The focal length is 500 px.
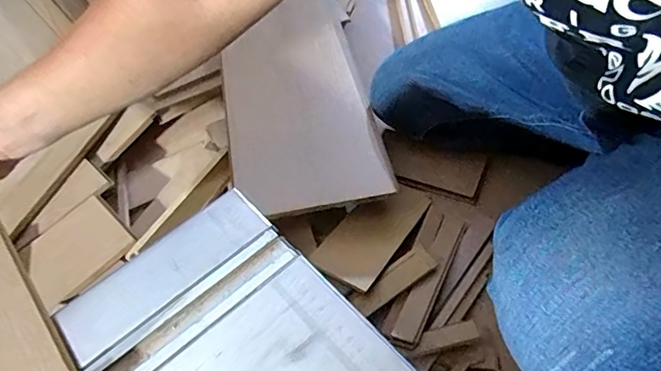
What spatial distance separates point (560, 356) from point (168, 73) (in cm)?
38.3

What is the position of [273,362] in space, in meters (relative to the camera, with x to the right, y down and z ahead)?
(-0.037, 0.117, 0.327)

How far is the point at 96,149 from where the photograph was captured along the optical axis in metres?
0.778

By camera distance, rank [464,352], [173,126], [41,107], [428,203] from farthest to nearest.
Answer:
[173,126]
[428,203]
[464,352]
[41,107]

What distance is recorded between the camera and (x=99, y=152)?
0.767m

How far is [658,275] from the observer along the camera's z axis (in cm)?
22.2

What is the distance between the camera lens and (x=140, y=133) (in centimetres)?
81.4

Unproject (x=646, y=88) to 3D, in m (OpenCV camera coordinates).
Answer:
(0.185, -0.057, 0.290)

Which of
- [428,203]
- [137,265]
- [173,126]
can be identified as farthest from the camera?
[173,126]

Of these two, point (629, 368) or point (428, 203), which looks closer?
point (629, 368)

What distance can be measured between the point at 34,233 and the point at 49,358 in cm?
45.0

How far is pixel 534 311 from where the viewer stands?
255mm

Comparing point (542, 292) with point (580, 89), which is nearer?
point (542, 292)

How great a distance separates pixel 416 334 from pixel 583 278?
35.4cm

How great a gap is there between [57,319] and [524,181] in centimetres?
60.0

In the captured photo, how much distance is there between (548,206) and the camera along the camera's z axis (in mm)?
264

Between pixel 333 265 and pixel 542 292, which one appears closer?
pixel 542 292

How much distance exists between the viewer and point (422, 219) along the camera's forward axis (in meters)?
0.689

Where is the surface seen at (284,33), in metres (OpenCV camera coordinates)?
(-0.075, -0.250, 0.816)

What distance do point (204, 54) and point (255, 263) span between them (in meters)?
0.205

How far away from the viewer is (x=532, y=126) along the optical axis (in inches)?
24.69

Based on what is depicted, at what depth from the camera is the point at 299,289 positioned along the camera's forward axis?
14.10 inches

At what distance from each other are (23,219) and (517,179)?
0.711 meters
